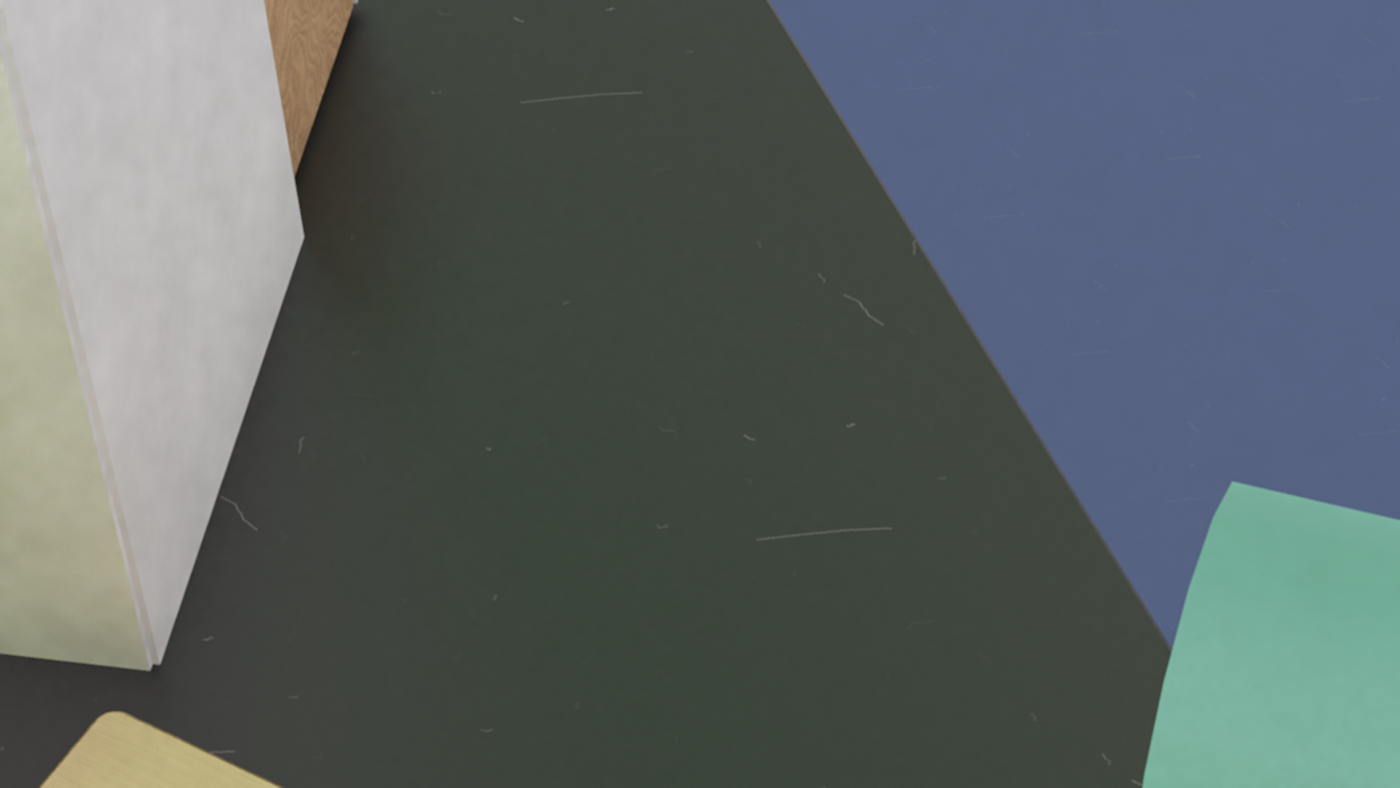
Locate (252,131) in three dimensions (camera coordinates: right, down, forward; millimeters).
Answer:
(-186, -109, 1607)

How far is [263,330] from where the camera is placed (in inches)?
65.24

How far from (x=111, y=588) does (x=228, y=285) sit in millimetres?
150

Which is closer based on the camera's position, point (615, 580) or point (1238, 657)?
point (1238, 657)

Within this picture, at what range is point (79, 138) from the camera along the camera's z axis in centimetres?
138.1

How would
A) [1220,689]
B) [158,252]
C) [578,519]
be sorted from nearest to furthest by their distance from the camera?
[1220,689]
[158,252]
[578,519]

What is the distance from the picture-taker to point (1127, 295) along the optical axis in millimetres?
2943

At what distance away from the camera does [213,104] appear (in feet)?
5.072

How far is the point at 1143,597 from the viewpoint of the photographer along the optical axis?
2747mm

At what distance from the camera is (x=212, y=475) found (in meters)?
1.600

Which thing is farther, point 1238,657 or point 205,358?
point 205,358

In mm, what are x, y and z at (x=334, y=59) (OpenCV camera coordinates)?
(-168, -154, 1775)

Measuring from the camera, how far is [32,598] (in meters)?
1.527

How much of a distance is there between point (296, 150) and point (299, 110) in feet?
0.059

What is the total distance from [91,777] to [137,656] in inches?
2.49

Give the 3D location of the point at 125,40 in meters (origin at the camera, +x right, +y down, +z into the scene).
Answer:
(-0.211, -0.130, 1.423)

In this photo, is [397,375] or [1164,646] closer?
[1164,646]

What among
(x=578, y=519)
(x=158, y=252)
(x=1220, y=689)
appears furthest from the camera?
(x=578, y=519)

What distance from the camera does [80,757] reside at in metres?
1.507

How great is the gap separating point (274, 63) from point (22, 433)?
0.925 ft

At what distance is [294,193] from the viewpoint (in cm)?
168.5

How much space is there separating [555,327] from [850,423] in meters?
0.139

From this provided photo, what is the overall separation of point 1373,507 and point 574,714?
1.377m
